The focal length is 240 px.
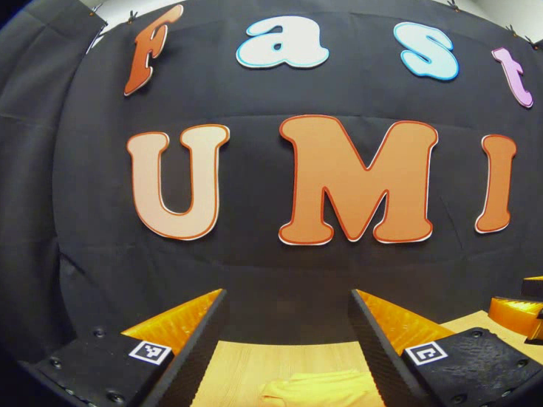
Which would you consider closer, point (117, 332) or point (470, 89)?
point (470, 89)

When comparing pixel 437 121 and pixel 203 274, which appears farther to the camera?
pixel 203 274

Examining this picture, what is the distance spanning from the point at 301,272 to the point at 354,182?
26.5cm

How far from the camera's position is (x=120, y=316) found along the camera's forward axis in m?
0.557

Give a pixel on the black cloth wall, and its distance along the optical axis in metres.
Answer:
(289, 278), 0.540 metres

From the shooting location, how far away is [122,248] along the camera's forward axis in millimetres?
582

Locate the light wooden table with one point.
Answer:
(241, 374)

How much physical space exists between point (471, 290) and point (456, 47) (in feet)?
2.648

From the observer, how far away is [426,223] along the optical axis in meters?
0.453

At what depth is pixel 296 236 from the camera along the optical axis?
1.704ft

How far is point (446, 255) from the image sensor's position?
1.469 ft

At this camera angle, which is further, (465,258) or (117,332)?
(117,332)

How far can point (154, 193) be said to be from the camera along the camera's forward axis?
576 millimetres

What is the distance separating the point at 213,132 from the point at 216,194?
0.554 ft

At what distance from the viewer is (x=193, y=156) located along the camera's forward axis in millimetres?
546

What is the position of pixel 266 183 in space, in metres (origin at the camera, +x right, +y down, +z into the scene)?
(-0.012, -0.050, 0.523)

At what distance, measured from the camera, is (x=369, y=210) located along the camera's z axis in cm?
48.2

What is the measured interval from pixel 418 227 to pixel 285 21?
0.722 meters

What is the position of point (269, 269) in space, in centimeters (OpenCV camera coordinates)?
(-0.7, 18.0, 54.5)
